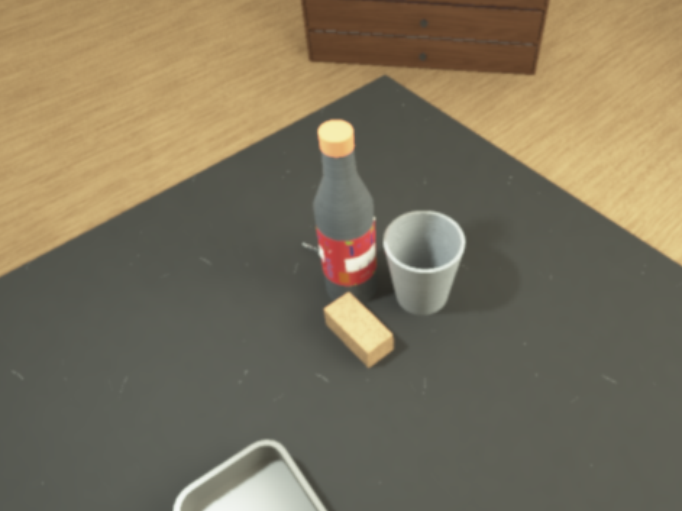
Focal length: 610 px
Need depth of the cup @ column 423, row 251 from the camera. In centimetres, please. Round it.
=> 71 cm
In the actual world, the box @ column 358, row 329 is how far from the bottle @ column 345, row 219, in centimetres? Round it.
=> 13 cm
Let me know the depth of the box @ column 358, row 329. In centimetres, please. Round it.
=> 66 cm
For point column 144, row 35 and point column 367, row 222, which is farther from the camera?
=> point column 144, row 35
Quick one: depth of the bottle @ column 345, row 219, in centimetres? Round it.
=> 60 cm
